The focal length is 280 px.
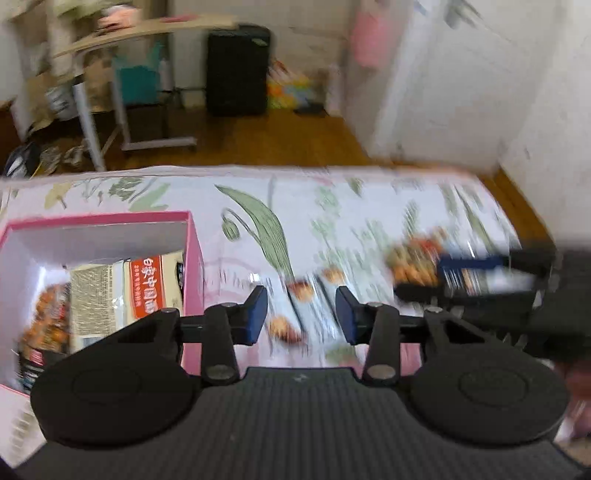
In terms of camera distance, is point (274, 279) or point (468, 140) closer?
point (274, 279)

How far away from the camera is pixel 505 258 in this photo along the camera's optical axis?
15.8 cm

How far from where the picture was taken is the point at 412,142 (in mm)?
1359

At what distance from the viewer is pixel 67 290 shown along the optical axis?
25.9cm

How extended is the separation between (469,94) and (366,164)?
27.94 inches

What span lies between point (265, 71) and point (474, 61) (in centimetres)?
110.3

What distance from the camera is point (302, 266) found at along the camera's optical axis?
372mm

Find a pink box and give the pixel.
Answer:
(194,259)

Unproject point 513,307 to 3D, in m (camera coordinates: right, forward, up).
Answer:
(0.099, 0.094, -0.036)

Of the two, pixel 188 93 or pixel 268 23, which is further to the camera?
pixel 188 93

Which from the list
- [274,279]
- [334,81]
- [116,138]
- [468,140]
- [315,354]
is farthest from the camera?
[334,81]

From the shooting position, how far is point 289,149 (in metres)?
1.365

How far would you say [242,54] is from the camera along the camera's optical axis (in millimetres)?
1195

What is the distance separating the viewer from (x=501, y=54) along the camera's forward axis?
2.988 ft

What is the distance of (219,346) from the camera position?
0.240 feet

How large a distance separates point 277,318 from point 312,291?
0.187ft

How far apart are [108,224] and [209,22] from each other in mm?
725

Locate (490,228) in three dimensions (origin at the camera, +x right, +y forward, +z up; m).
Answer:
(0.398, 0.472, 0.000)

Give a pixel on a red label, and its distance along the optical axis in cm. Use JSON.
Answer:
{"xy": [148, 284], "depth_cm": 25.2}
